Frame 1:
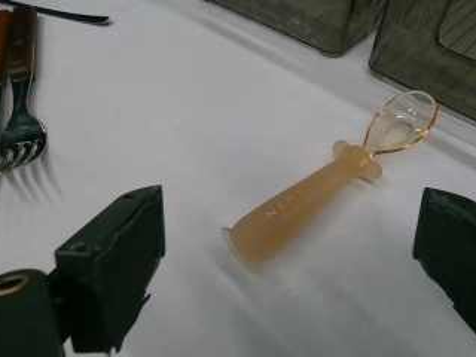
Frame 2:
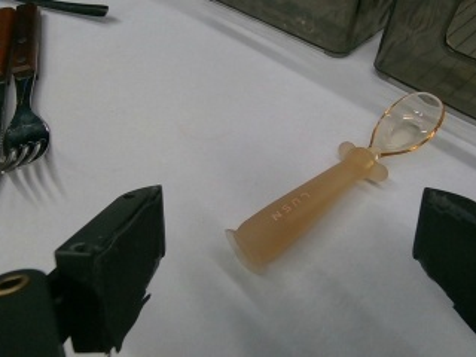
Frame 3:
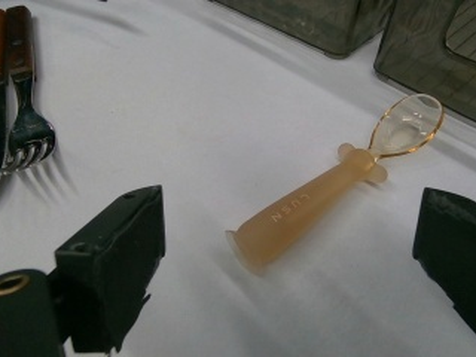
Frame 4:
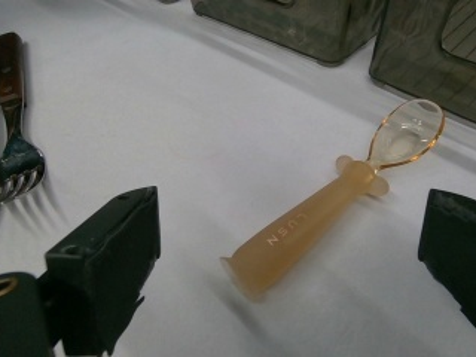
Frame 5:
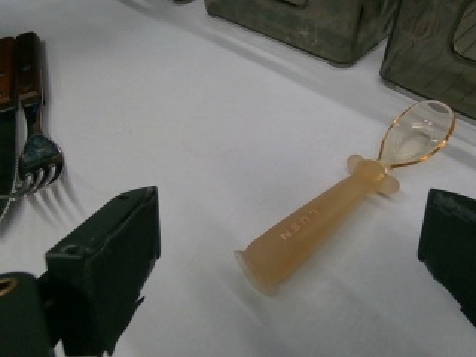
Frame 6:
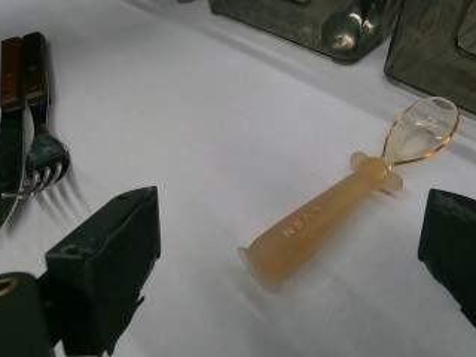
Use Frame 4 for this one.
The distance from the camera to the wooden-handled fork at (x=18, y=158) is 0.185 meters.
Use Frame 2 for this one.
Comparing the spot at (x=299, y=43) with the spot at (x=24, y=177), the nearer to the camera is the spot at (x=24, y=177).
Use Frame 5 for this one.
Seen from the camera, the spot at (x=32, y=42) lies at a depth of 0.267 meters.
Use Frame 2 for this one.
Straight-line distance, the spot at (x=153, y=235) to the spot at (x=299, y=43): 0.191 meters.
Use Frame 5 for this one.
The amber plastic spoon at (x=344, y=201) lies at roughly 0.138 meters from the camera.
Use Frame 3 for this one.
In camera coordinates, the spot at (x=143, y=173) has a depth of 0.167 meters.
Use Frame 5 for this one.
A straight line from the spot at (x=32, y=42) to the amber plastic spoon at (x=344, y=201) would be 0.274 meters long.
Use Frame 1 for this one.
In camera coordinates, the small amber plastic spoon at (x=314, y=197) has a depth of 0.137 meters.
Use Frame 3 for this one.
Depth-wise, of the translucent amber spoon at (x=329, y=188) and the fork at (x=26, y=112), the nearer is the translucent amber spoon.
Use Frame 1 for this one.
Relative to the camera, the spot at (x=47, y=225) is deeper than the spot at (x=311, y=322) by 0.036 meters.
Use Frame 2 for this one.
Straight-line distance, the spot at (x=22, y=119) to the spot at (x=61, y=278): 0.167 meters.
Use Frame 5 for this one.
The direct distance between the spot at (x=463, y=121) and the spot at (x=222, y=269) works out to 0.152 meters.
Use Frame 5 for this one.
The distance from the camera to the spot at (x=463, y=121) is 0.170 meters.
